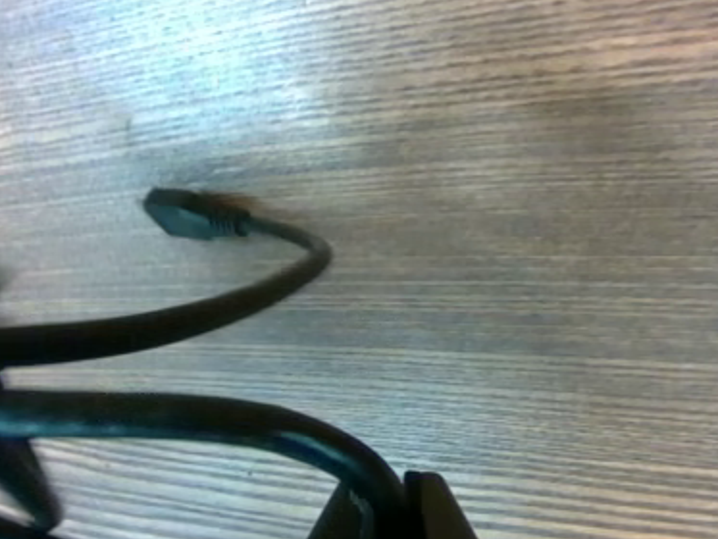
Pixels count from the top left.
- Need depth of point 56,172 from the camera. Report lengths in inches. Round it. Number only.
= 11
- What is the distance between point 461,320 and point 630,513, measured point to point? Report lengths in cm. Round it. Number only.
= 9
